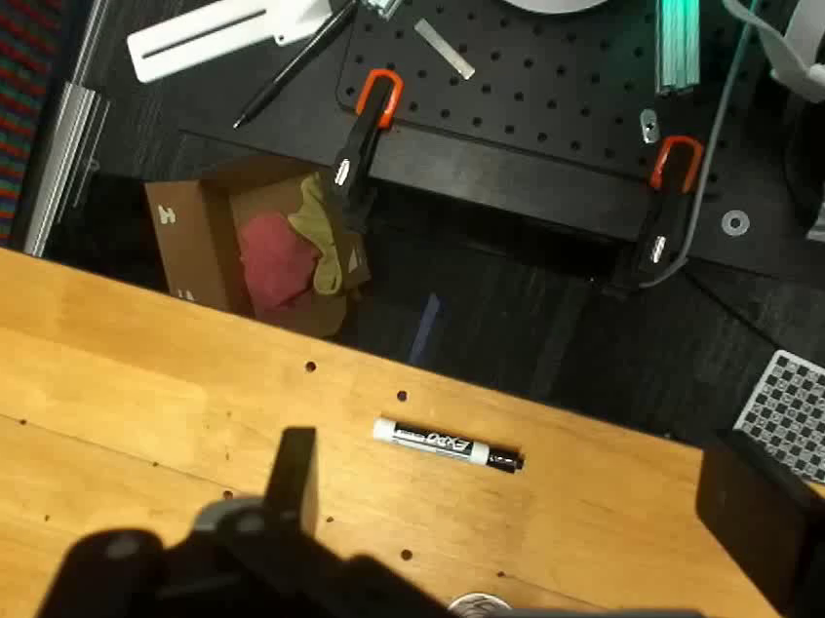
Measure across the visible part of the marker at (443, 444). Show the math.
Real size ≈ 12.0 cm
Endpoints: (375, 427), (523, 464)
Size in the image = √((523 - 375)² + (464 - 427)²) = 153 px
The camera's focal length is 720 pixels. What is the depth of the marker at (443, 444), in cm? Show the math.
Distance from the camera = focal length × real size / size in the image = 720 × 12.0 / 153 = 56.5 cm
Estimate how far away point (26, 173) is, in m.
1.45
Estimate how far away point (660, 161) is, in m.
0.52
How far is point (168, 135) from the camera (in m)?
1.51
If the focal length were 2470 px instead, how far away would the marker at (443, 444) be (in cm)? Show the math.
Distance from the camera = focal length × real size / size in the image = 2470 × 12.0 / 153 = 193.7 cm
